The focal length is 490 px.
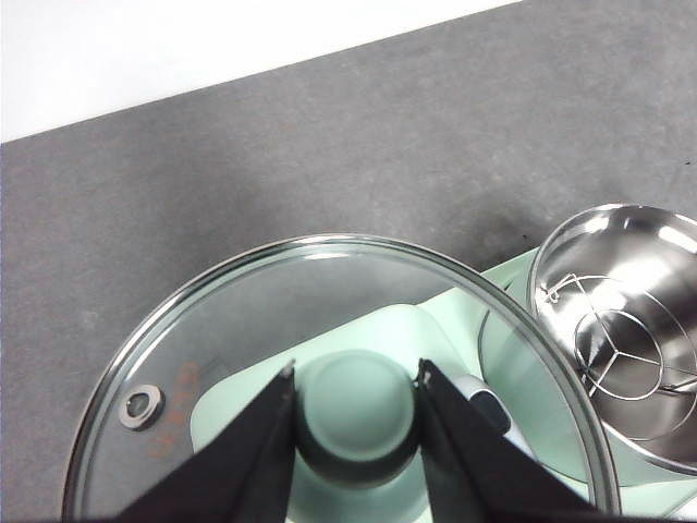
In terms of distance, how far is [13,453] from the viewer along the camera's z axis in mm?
336

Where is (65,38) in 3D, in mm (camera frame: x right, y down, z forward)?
(-235, -181, 401)

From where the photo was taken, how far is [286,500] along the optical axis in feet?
0.36

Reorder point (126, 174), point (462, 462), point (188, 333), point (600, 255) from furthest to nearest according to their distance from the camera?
1. point (126, 174)
2. point (600, 255)
3. point (188, 333)
4. point (462, 462)

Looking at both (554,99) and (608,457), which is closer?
(608,457)

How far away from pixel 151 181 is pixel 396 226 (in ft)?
0.74

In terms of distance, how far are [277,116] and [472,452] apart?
0.47 meters

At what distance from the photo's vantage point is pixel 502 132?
1.700 feet

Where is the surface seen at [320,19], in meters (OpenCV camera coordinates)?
(-0.037, -0.250, 0.512)

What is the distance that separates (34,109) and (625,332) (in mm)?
515

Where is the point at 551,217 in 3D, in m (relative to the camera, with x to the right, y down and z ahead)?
(0.187, -0.043, 0.475)

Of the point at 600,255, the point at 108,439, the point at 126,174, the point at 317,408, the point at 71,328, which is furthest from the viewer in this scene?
the point at 126,174

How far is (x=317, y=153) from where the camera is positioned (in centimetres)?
48.2

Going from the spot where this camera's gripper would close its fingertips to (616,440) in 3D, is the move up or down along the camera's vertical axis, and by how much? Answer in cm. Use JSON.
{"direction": "down", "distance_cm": 5.8}

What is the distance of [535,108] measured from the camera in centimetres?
54.0

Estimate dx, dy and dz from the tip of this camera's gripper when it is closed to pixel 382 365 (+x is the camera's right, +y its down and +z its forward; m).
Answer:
(0.005, -0.006, -0.009)

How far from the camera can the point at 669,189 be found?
50.6 centimetres

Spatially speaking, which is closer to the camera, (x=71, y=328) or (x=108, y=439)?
(x=108, y=439)

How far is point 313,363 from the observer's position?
115 millimetres

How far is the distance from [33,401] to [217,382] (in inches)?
10.62

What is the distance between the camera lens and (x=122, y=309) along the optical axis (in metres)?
0.39

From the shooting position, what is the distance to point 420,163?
488 millimetres

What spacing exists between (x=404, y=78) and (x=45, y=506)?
0.49 metres

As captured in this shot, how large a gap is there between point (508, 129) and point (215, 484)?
512 mm

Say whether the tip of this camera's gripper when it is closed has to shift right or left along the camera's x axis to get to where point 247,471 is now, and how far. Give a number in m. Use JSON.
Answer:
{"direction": "left", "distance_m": 0.018}

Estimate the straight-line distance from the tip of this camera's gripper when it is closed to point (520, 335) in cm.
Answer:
7.5

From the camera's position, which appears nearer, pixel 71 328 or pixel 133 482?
pixel 133 482
